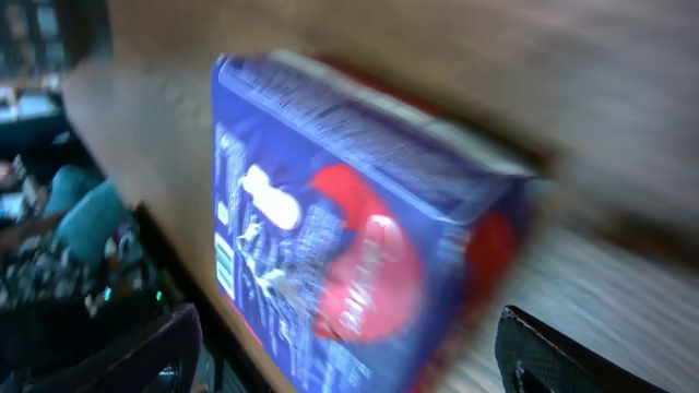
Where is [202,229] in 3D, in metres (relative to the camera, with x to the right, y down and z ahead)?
(-0.135, 0.033, 0.332)

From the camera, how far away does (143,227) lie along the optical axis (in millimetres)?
438

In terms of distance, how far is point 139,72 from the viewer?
0.349 metres

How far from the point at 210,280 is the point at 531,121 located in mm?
325

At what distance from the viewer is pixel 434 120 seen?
13.2 cm

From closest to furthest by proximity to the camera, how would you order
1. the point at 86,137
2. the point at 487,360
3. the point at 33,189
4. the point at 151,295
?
the point at 487,360 → the point at 151,295 → the point at 86,137 → the point at 33,189

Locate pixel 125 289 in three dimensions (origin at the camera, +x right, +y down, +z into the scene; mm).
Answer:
(-217, 93, 344)

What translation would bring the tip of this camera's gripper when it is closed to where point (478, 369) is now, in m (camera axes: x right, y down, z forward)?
(0.057, 0.040, 0.055)

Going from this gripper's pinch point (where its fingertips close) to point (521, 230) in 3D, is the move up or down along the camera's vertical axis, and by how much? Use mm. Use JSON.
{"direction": "up", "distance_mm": 22}

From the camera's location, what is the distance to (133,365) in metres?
0.067

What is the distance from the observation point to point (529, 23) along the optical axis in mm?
107

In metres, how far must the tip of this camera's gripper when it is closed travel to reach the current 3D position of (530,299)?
0.074

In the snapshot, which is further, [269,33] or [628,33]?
[269,33]

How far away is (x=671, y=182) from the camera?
3.67 inches

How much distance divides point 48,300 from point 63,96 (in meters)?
0.549

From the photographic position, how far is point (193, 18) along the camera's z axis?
0.807ft

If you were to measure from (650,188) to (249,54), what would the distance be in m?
0.199

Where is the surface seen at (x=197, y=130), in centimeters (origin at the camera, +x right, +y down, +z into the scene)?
(-12.2, -5.2, 28.8)

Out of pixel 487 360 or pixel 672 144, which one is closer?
pixel 672 144

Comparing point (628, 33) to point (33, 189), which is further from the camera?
point (33, 189)

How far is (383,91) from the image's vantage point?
0.149m

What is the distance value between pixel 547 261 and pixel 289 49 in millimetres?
153

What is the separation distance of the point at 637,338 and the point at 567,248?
3.2 centimetres

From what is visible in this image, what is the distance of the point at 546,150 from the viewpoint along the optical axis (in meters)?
0.112

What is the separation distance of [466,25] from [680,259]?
0.305 feet

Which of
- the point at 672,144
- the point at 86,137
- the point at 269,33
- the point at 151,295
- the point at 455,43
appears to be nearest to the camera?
the point at 672,144

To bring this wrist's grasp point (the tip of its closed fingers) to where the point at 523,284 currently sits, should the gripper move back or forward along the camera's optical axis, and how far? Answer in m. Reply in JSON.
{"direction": "forward", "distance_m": 0.033}
